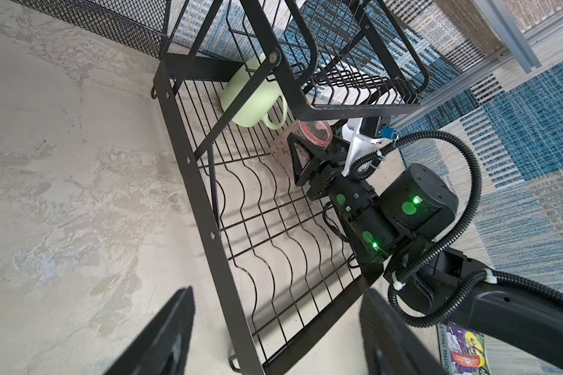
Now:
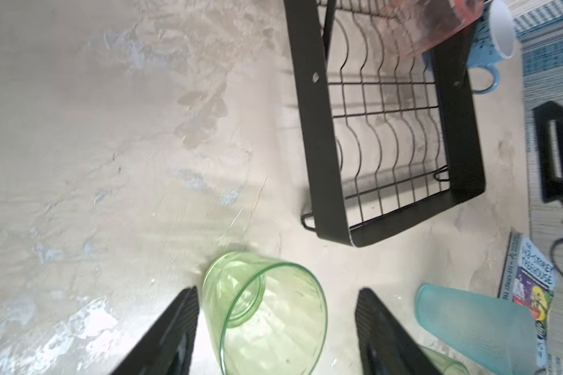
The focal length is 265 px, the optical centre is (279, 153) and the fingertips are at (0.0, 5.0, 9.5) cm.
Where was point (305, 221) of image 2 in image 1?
[233, 363]
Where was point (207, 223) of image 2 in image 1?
out of view
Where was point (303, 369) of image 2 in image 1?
out of view
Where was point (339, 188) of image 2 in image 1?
[246, 328]
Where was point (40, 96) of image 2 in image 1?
out of view
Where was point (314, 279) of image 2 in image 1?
out of view
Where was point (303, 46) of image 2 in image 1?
[199, 209]
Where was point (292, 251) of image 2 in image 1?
out of view
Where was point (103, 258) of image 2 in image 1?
out of view
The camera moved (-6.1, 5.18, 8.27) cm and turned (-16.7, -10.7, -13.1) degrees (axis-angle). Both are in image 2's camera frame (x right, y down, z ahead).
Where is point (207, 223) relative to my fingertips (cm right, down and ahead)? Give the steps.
In image 1: out of view, so can't triangulate
Depth ~ 25.0 cm
Right of the camera ~ -6.8 cm
Down from the camera ~ 6.2 cm
Offset = (right, down, depth) - fingertips = (-6.8, 6.2, 25.0) - (0.0, 5.0, 9.5) = (-6.8, 1.2, 15.5) cm
Would closing now pinch that exact spot? no
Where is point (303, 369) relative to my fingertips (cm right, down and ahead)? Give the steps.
In image 1: out of view, so can't triangulate
Depth ~ 19.3 cm
Right of the camera ~ 1.8 cm
Down from the camera ~ 14.8 cm
Offset = (right, down, depth) - fingertips = (1.8, 14.8, 19.3) - (0.0, 5.0, 9.5) = (1.8, 9.8, 9.8) cm
Would closing now pinch that exact spot? no
